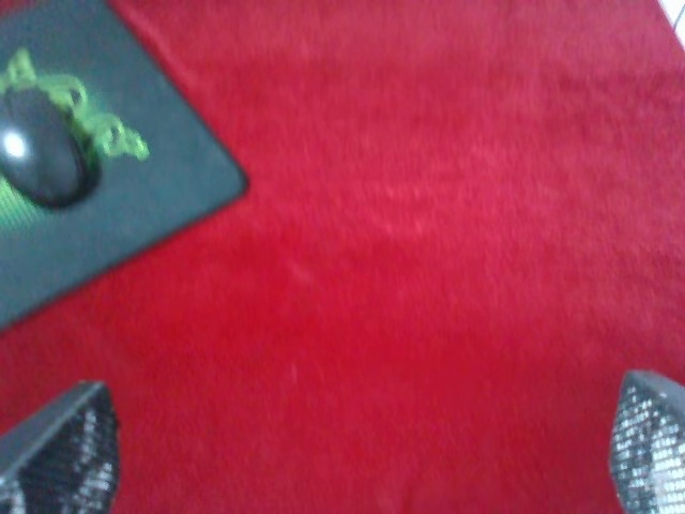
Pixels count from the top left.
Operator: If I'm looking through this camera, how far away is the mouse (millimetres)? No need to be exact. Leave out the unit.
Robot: 437
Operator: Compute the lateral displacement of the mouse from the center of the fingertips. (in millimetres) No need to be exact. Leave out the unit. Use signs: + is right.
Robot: -190
